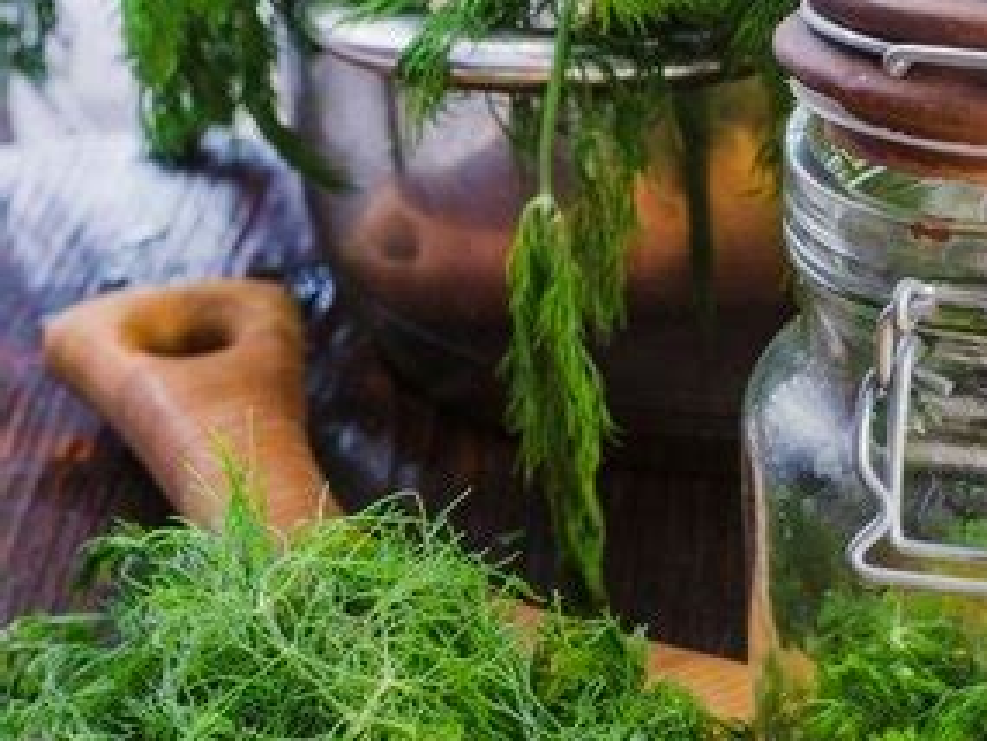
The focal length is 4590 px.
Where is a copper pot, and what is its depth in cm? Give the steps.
Position in the image: (476, 195)
Opposite edges: (289, 84), (774, 327)
Size in the image = √((774 - 289)² + (327 - 84)²) = 542 px
True size ≈ 11.4 cm
Depth = focal length · true size / size in the image = 4590 · 11.4 / 542 = 96.5 cm
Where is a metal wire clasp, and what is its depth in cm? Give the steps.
Position in the image: (895, 444)
Opposite edges: (947, 590), (971, 292)
Size in the image = √((971 - 947)² + (590 - 292)²) = 299 px
True size ≈ 5.1 cm
Depth = focal length · true size / size in the image = 4590 · 5.1 / 299 = 78.3 cm
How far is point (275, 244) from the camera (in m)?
1.14
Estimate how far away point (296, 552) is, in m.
0.86
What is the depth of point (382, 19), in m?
0.92
